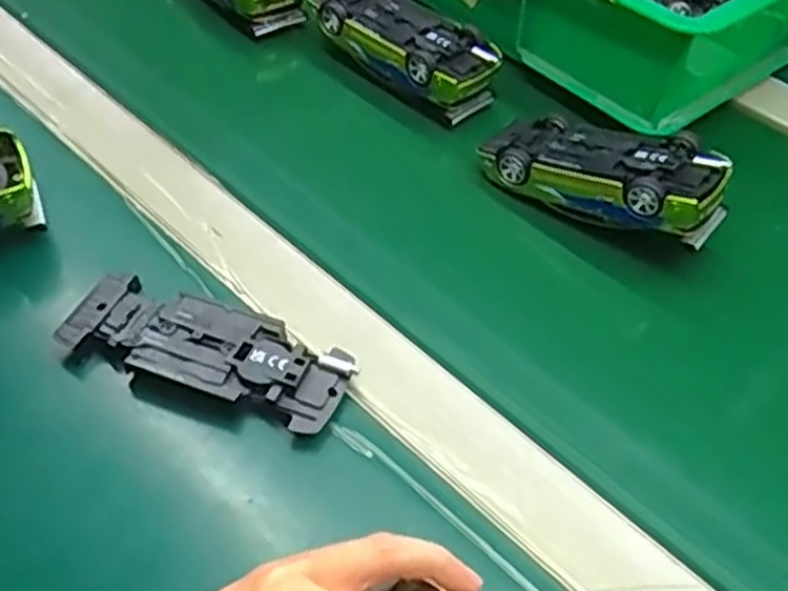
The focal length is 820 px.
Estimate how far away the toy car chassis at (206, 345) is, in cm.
35.5
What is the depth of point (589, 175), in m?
0.428
